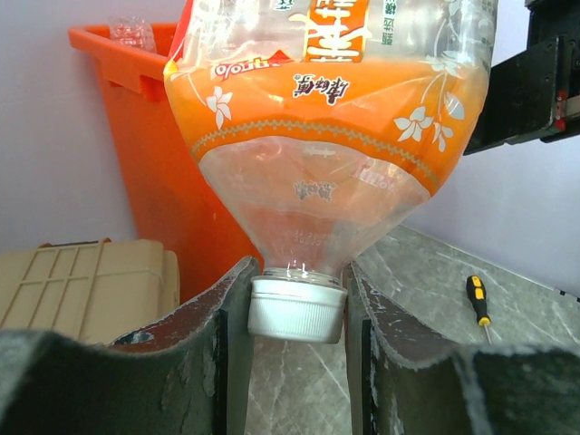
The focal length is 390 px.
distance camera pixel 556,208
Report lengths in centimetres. Roughly 68.2 cm
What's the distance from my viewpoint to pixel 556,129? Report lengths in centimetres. Roughly 17.8 cm
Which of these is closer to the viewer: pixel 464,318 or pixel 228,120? Pixel 228,120
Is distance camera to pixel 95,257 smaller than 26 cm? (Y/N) N
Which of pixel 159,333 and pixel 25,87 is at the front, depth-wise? Pixel 159,333
